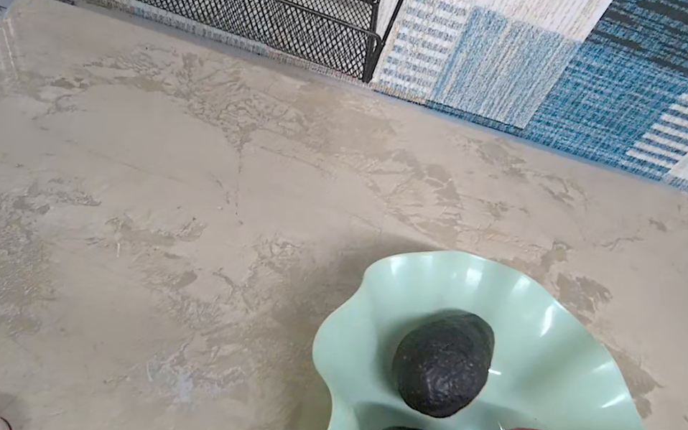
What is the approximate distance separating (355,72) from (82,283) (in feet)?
0.906

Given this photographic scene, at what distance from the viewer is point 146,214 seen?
380 mm

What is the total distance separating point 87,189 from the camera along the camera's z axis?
0.377 meters

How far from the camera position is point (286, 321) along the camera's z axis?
0.360m

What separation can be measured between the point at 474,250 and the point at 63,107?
1.291 feet

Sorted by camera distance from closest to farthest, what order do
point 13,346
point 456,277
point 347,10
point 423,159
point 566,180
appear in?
1. point 13,346
2. point 456,277
3. point 347,10
4. point 423,159
5. point 566,180

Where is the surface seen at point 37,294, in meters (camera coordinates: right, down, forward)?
(-0.210, 0.051, 0.313)

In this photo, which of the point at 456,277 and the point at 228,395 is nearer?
the point at 228,395

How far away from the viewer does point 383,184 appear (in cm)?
48.7

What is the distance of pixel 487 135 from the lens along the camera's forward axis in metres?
0.594

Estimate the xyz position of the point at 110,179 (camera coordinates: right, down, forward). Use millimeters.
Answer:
(-193, -26, 389)

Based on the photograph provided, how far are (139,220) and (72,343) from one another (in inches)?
4.17

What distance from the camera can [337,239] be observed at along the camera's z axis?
1.395ft

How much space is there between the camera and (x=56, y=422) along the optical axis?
0.269 meters

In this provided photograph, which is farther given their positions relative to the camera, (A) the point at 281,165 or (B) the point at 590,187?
(B) the point at 590,187

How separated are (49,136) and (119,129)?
5.6 cm

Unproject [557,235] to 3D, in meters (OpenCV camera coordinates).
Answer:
(0.221, 0.022, 0.522)

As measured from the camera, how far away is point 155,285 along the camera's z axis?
344mm

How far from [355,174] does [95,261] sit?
24.8 centimetres

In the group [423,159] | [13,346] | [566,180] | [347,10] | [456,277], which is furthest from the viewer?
[566,180]

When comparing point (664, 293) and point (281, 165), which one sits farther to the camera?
point (664, 293)

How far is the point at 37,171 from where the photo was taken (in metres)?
0.372

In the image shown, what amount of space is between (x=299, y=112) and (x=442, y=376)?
12.09 inches
